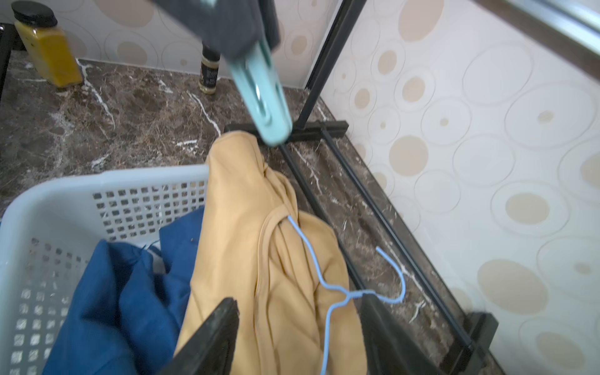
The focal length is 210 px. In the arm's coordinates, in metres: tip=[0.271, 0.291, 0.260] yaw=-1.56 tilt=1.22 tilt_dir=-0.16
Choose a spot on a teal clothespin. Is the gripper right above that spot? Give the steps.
Teal clothespin: at (253, 69)
Where the gripper would land: (252, 334)
Error right in the picture ≈ -0.046 m
Error up in the picture ≈ 0.062 m
Picture right, in the arm's axes = (cos(yaw), sin(yaw)) = (cos(-1.56), sin(-1.56)) = (0.011, -1.000)
Picture up, in the arm's axes = (-sin(yaw), cos(yaw)) = (1.000, 0.011)
Move = error right * picture right + error up * picture up = -0.046 * (0.011, -1.000) + 0.062 * (1.000, 0.011) = (0.061, 0.047) m
Goal = tip + move = (0.271, 0.291) + (0.061, 0.047) = (0.332, 0.338) m
Distance to move = sqrt(0.061^2 + 0.047^2) = 0.077 m
Lined up (within 0.02 m)? 0.077 >= 0.02, so no
